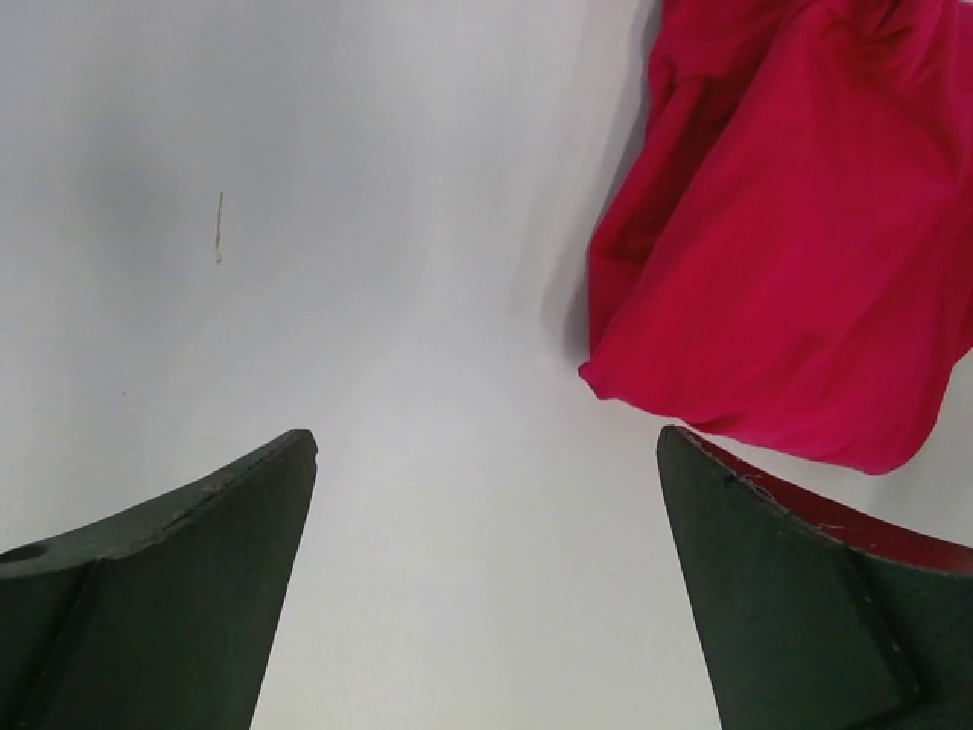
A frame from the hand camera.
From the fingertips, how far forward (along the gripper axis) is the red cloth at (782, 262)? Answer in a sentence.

For the fingertips to be even with the red cloth, the arm must advance 9.1 cm.

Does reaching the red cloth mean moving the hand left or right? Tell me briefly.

Measured against the claw, the red cloth lies right.

